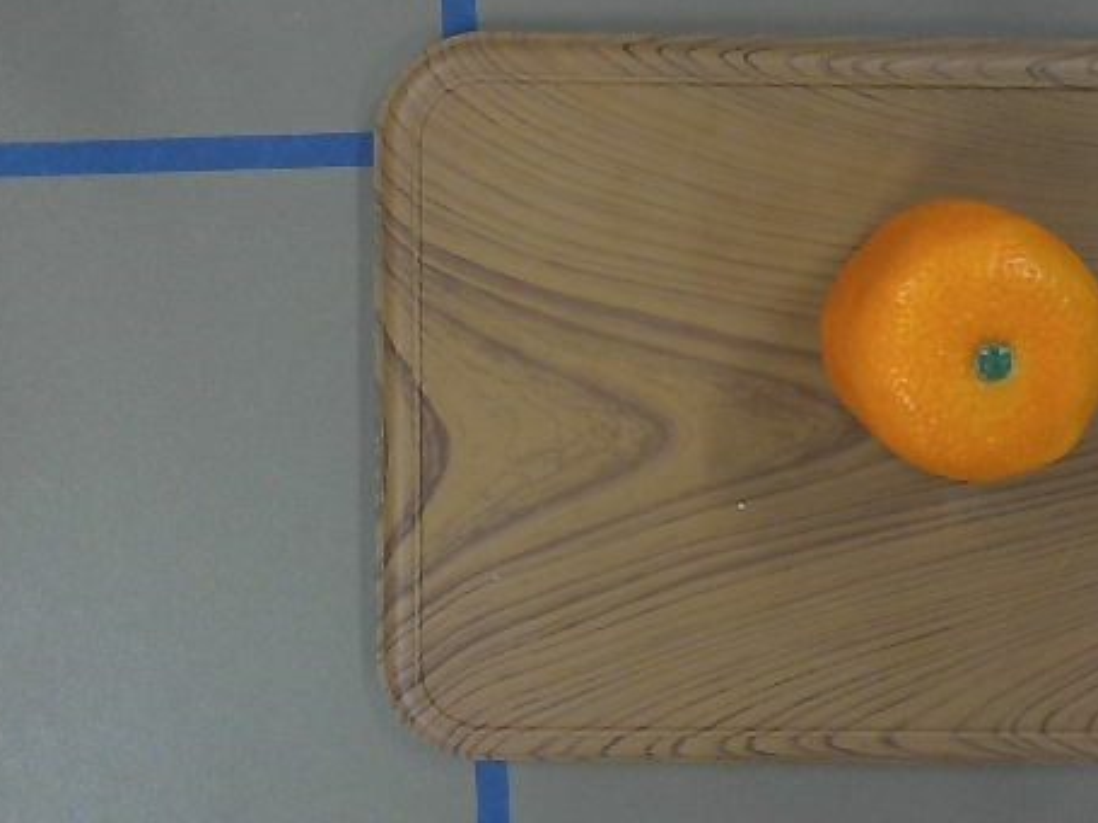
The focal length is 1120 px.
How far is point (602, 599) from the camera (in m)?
0.325
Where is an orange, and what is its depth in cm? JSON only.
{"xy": [968, 334], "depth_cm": 27.8}
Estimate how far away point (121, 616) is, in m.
0.338
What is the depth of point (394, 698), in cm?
33.4
